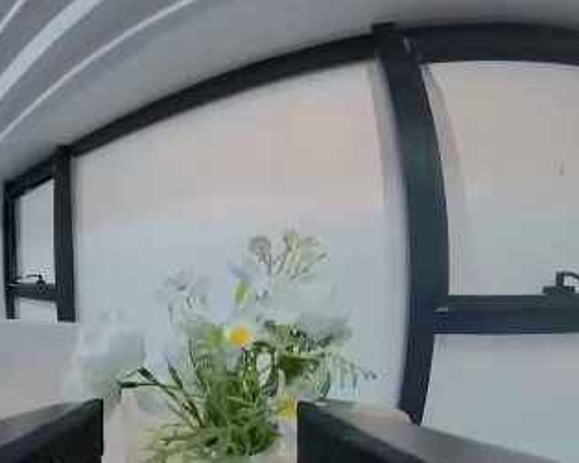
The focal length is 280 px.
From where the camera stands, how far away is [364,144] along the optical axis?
0.924 meters

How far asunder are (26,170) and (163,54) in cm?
145.6

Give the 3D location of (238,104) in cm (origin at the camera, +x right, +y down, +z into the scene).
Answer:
(-17.2, -49.3, 104.2)

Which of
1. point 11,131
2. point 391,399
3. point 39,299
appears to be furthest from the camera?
point 39,299

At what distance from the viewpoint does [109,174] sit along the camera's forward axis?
3.927ft

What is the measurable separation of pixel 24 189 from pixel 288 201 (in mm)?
1834

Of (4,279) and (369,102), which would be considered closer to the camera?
(369,102)

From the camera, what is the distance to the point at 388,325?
33.52 inches

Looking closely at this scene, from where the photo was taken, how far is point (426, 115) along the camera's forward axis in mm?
814

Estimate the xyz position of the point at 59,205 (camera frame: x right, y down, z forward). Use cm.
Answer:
(-123.9, -18.7, 120.3)

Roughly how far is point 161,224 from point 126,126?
0.529 meters

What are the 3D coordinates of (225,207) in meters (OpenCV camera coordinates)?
(-0.228, -0.091, 1.015)

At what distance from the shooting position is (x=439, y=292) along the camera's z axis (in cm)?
76.6

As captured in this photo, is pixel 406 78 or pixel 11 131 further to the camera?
pixel 11 131

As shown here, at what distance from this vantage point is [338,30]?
0.870 m

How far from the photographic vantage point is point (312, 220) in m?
0.939

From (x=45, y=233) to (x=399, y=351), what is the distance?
1956mm

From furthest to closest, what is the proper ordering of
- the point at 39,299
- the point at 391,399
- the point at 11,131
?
1. the point at 39,299
2. the point at 11,131
3. the point at 391,399

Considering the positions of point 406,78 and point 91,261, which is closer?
point 406,78

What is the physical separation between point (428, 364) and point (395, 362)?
0.367 feet

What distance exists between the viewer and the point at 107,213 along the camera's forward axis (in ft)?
3.866

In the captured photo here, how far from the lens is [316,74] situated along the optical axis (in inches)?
38.60

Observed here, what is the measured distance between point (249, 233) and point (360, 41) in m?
0.756
